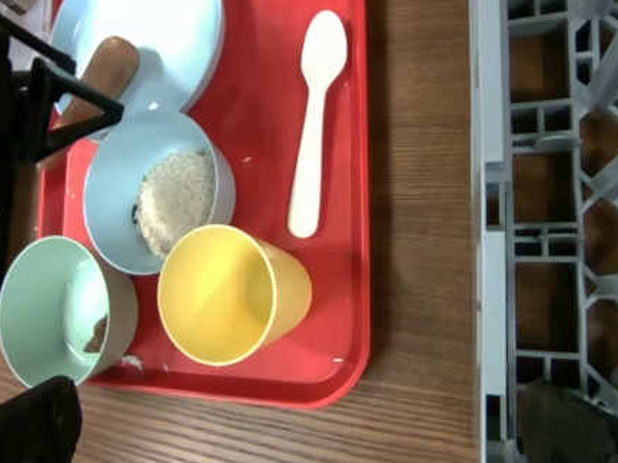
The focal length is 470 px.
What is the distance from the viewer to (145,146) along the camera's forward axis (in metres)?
0.360

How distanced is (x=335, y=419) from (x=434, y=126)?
8.07 inches

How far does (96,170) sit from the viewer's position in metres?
0.355

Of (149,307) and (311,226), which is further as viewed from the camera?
(149,307)

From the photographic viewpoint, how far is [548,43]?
11.20 inches

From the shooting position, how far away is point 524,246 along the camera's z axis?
26.5cm

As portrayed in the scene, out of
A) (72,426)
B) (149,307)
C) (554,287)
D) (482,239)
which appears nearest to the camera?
(72,426)

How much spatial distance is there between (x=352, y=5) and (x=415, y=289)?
0.667 ft

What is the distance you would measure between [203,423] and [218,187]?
177 millimetres

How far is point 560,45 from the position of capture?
0.925 ft

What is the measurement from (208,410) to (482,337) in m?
0.232

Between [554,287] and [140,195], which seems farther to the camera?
[140,195]

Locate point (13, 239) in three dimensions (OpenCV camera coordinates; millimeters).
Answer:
(-285, 8, 440)

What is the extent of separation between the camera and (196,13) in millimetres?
377

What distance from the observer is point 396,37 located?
32.2 centimetres

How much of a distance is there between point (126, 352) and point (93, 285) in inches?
2.52

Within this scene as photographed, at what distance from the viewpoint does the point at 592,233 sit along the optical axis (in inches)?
10.42

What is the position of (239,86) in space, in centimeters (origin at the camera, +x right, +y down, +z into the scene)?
(-5.4, -11.3, 36.1)

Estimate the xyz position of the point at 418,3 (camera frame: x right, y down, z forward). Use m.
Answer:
(0.075, -0.157, 0.319)

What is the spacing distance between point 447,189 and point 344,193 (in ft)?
0.222

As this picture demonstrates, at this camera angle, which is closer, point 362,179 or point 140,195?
point 362,179

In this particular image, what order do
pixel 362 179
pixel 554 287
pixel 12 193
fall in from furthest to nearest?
pixel 12 193 → pixel 362 179 → pixel 554 287

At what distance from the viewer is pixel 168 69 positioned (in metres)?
0.384
